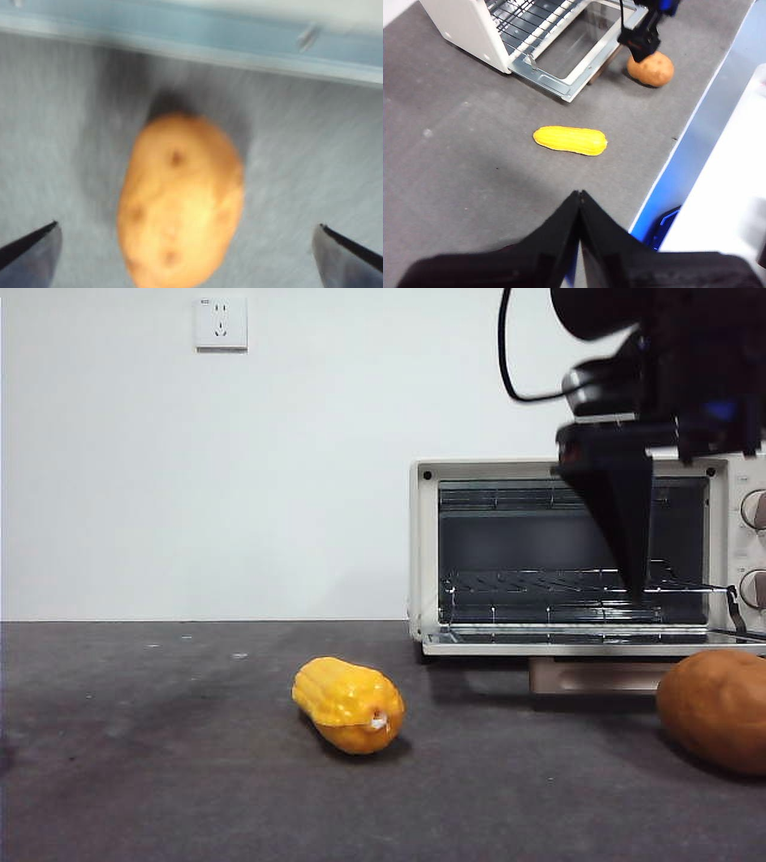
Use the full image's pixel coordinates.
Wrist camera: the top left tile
The distance separating the potato seen at (180, 202) from the fingertips is 3 centimetres.
